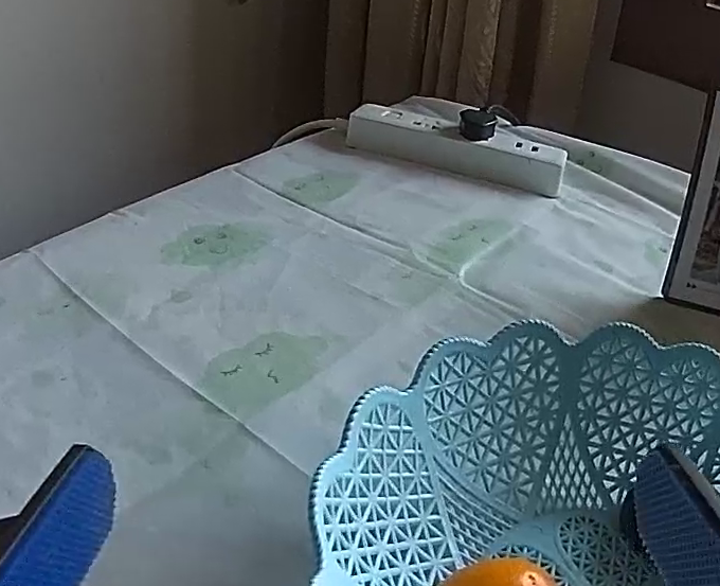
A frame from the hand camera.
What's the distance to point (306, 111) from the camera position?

Roughly 0.948 meters

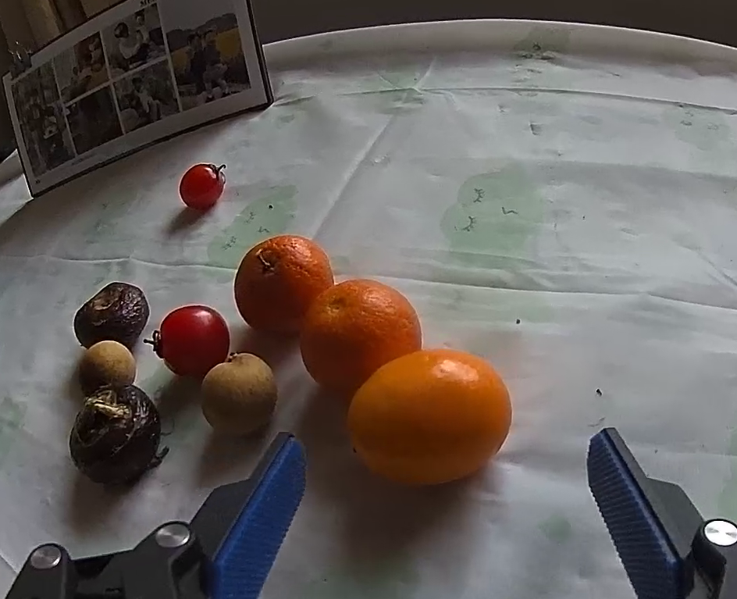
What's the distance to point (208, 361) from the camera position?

Roughly 0.176 meters

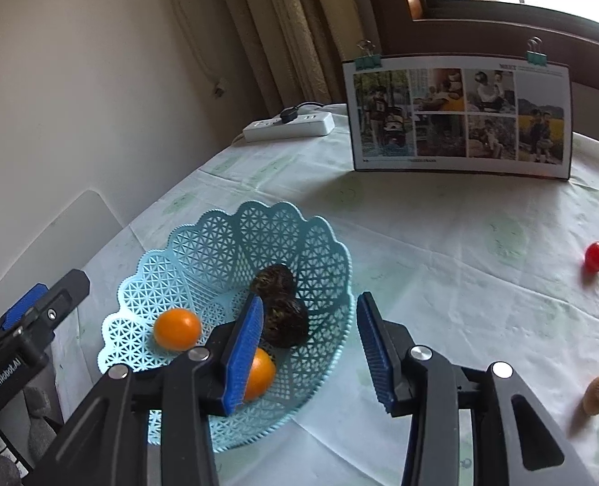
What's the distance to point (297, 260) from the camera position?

Roughly 0.236 meters

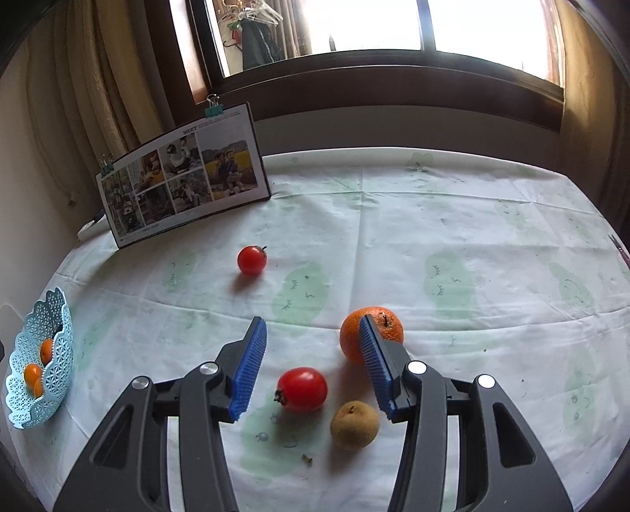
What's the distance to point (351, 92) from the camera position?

Roughly 0.519 meters

